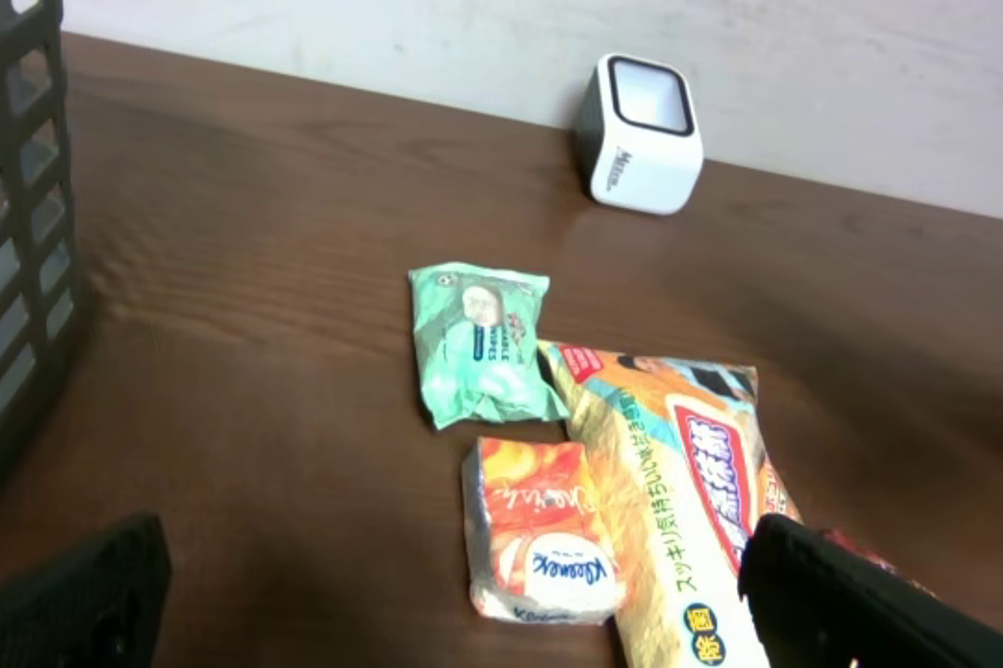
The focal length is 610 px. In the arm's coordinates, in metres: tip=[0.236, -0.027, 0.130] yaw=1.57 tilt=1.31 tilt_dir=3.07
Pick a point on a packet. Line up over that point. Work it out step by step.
Packet: at (664, 411)
Spot straight below the gripper: below the image
Error right in the image ~ 0.118 m
Error up in the image ~ 0.126 m
Image right, in the arm's axes = (cos(yaw), sin(yaw)) = (cos(1.57), sin(1.57)) = (0.001, 1.000)
Image up, in the arm's axes = (-sin(yaw), cos(yaw)) = (-1.000, 0.001)
Move = error right * image right + error up * image up = 0.118 * (0.001, 1.000) + 0.126 * (-1.000, 0.001) = (-0.126, 0.118) m
Goal = tip + move = (0.236, -0.027) + (-0.126, 0.118) = (0.110, 0.091) m
Distance to move = sqrt((-0.126)**2 + 0.118**2) = 0.173 m
Lined up before the move (within 0.02 m)? 0.173 >= 0.02, so no
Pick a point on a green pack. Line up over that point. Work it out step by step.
Green pack: at (478, 305)
Spot straight below the gripper: below the image
Error right in the image ~ 0.041 m
Error up in the image ~ 0.199 m
Image right, in the arm's axes = (cos(yaw), sin(yaw)) = (cos(1.57), sin(1.57)) = (0.001, 1.000)
Image up, in the arm's axes = (-sin(yaw), cos(yaw)) = (-1.000, 0.001)
Move = error right * image right + error up * image up = 0.041 * (0.001, 1.000) + 0.199 * (-1.000, 0.001) = (-0.199, 0.041) m
Goal = tip + move = (0.236, -0.027) + (-0.199, 0.041) = (0.037, 0.014) m
Distance to move = sqrt((-0.199)**2 + 0.041**2) = 0.203 m
Lined up before the move (within 0.02 m)? 0.203 >= 0.02, so no
